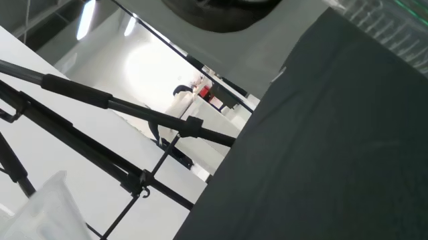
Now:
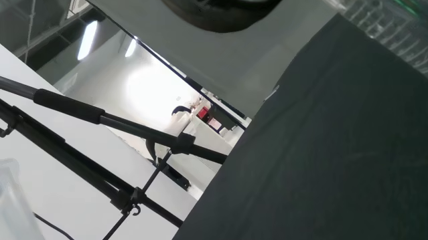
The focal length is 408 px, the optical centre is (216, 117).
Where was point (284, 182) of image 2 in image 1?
[299, 170]
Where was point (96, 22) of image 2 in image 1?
[94, 0]
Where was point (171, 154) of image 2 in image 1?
[179, 137]
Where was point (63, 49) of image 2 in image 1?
[62, 29]
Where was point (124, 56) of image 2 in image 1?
[124, 35]
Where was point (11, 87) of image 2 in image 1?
[17, 73]
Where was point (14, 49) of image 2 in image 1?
[13, 29]
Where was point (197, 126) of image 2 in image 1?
[199, 105]
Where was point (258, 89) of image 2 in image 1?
[261, 69]
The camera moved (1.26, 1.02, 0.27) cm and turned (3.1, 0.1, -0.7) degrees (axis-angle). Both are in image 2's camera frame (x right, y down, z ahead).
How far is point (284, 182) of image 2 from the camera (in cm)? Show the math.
Same point in image 1: (299, 170)
Lens distortion: small
Corrected for the turn = (299, 170) rotated by (-3.1, -0.1, 0.7) degrees = (298, 194)
Disparity in x = 298 - 284 = 14 px
Pixels from centre = 298 - 216 = 82 px
Depth = (focal length × move right - pixels from centre × move ahead) / disparity = (408 × 1.26 - 82 × 0.27) / 14 = (514.08 - 22.14) / 14 = 491.94 / 14 = 35.1 cm
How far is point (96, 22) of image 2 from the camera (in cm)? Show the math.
Same point in image 1: (94, 0)
Lens distortion: small
Corrected for the turn = (94, 0) rotated by (-3.1, -0.1, 0.7) degrees = (96, 22)
Disparity in x = 96 - 96 = 0 px, too small to triangulate
Estimated depth ≈ 745.2 cm
